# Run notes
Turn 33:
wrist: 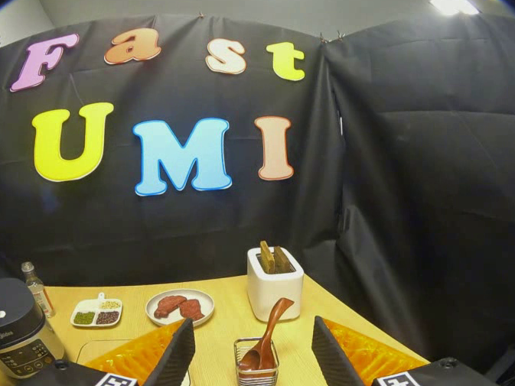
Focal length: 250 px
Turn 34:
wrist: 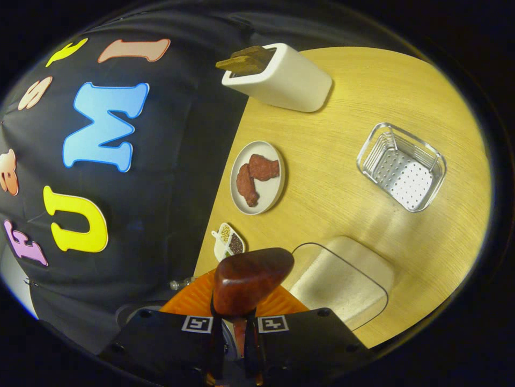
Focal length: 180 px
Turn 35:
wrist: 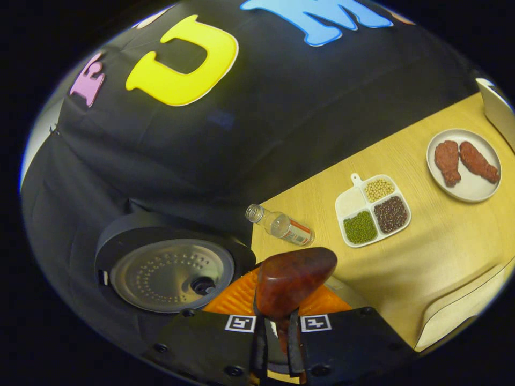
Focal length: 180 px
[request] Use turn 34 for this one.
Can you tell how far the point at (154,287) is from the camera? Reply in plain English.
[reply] The depth of the point at (154,287) is 60.1 cm.
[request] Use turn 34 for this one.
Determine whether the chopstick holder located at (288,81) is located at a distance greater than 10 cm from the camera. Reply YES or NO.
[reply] YES
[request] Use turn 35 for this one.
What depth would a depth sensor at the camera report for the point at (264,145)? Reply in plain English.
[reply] The point at (264,145) is at a depth of 50.0 cm.
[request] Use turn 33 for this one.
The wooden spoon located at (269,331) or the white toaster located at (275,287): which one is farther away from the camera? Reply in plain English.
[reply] Of the wooden spoon located at (269,331) and the white toaster located at (275,287), the more remote from the camera is the white toaster.
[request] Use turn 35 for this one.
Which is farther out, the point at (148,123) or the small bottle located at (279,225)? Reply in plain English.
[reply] Between the point at (148,123) and the small bottle located at (279,225), the one lying at greater depth is the point at (148,123).
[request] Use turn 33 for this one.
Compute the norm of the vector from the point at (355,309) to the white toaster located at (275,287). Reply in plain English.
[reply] The Euclidean distance from the point at (355,309) to the white toaster located at (275,287) measures 67.0 cm.
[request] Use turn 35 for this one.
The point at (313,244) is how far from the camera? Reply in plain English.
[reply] The estimated depth of the point at (313,244) from the camera is 40.4 cm.
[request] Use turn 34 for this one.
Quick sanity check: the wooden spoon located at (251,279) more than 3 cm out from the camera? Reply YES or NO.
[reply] YES
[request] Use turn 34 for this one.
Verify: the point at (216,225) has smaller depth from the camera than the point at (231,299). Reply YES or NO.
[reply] NO
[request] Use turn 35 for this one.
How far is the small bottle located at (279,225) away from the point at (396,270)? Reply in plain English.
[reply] The Euclidean distance from the small bottle located at (279,225) to the point at (396,270) measures 27.1 cm.
